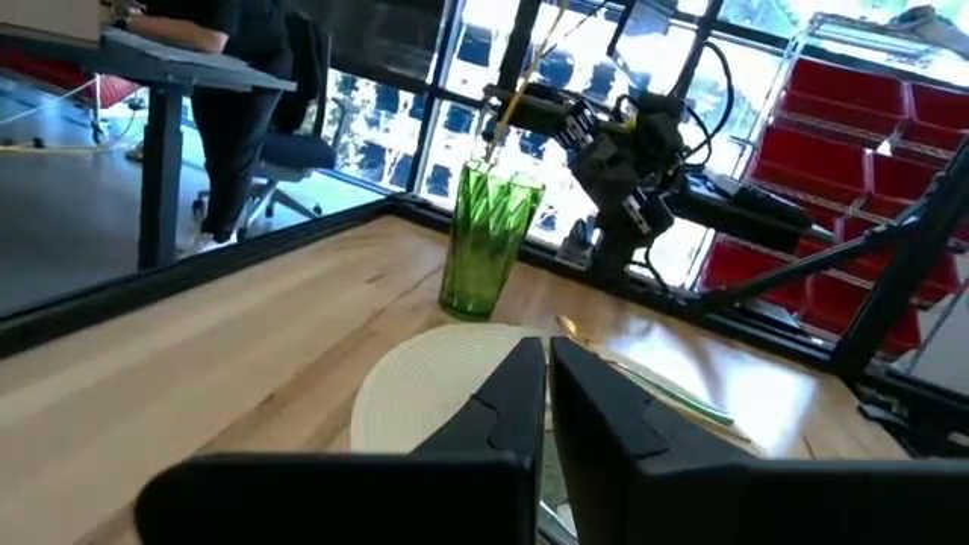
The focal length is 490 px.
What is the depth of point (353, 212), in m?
0.712
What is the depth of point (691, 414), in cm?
47.1
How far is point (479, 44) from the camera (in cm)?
309.9
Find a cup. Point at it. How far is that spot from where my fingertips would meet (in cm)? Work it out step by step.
Where the fingertips would meet: at (534, 364), depth ~ 11.0 cm
Cup: at (495, 206), depth ~ 48.5 cm
Forward = object depth - fingertip depth = 48.5 - 11.0 = 37.5 cm
Right of the fingertips ~ -0.4 cm
Down from the fingertips ~ -9.1 cm
Straight-line distance = sqrt(forward**2 + right**2 + down**2) = sqrt(37.5**2 + (-0.4)**2 + (-9.1)**2) = 38.6 cm
